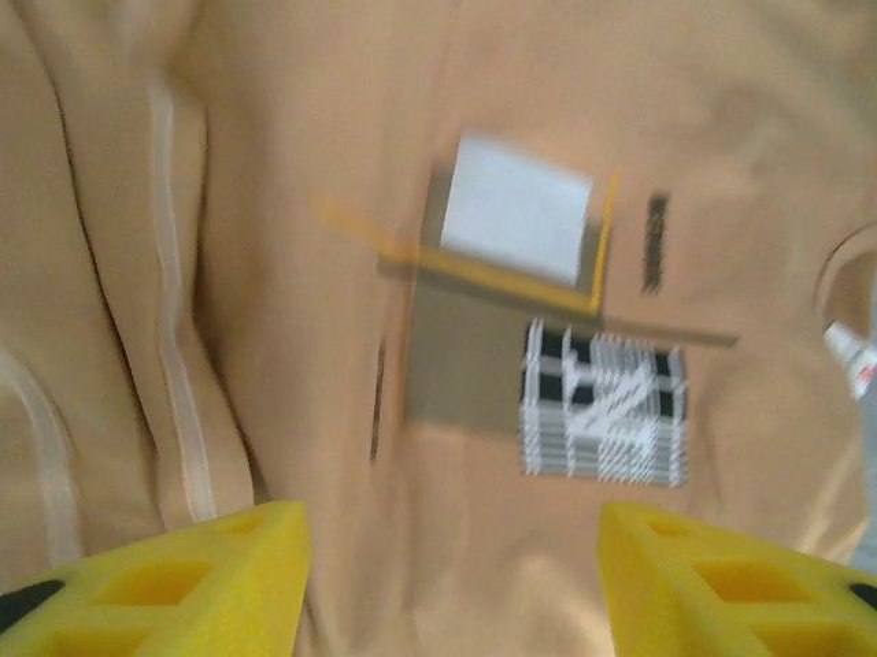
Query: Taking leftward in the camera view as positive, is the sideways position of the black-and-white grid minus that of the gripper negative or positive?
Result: Negative.
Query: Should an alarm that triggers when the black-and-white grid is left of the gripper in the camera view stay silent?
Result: Yes.
